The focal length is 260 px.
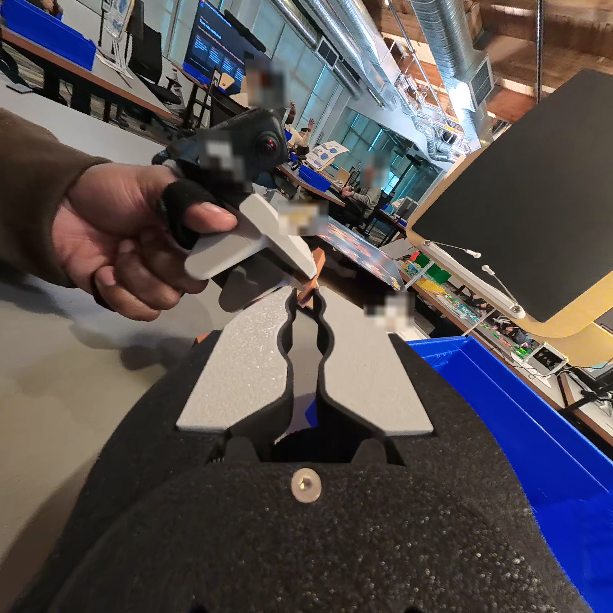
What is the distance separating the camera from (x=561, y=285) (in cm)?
41.1

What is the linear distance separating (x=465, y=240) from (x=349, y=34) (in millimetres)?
6301

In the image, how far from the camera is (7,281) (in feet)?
0.63

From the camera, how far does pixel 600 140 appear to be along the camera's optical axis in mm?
433

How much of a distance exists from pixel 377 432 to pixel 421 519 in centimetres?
1.9

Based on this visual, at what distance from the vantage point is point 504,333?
6.081 ft

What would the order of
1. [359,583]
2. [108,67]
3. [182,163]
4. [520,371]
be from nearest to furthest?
[359,583]
[182,163]
[520,371]
[108,67]

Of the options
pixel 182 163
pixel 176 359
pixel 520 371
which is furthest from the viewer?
pixel 520 371

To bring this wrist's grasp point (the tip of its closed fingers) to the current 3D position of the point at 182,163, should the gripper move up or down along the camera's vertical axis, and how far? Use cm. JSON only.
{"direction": "up", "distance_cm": 7.8}

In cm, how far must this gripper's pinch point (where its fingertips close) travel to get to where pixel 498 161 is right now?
56.6

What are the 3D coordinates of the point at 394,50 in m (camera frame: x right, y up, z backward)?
(1.680, 4.882, -4.913)

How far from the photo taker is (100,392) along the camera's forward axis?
0.17 m

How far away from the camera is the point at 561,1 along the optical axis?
228.6cm

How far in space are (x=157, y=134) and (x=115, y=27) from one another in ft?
7.32

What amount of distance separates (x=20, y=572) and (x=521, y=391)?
456 millimetres

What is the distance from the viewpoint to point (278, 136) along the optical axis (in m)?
0.22

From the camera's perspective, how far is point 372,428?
6.4 cm

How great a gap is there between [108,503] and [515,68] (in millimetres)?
5448

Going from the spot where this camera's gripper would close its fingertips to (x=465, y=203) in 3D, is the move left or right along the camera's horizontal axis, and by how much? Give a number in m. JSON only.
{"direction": "right", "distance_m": 0.310}

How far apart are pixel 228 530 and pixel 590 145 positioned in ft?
2.31

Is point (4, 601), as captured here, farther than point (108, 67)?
No

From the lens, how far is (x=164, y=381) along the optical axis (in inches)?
2.94

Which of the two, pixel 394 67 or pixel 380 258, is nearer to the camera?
pixel 380 258

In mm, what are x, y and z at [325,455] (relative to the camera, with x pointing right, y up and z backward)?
(14, -114, -196)

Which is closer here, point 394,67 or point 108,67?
point 108,67

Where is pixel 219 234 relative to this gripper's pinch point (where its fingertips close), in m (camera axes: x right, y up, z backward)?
(-0.049, 0.032, -0.002)

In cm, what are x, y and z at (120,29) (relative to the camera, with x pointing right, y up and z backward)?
(-104.3, 155.8, -144.5)
